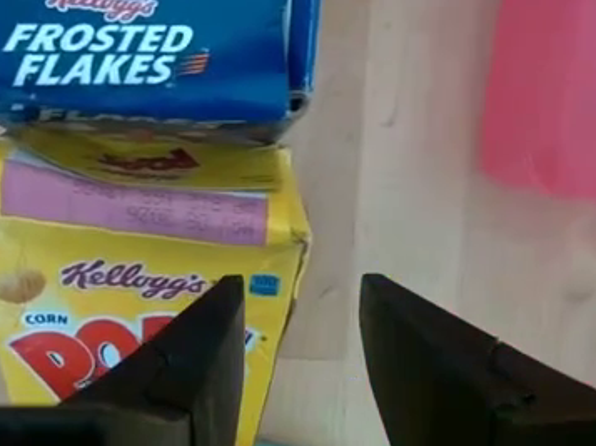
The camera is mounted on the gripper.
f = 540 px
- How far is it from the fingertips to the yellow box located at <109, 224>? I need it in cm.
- About 4 centimeters
